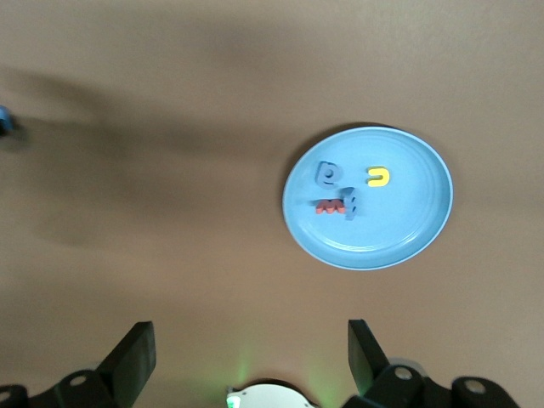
Where does the sky blue plate near (376,225) sit, left or right, with respect to the gripper?
right
Compute the distance along the gripper's forward axis from the finger tips to the sky blue plate near (376,225). A rough figure will do.
27 cm
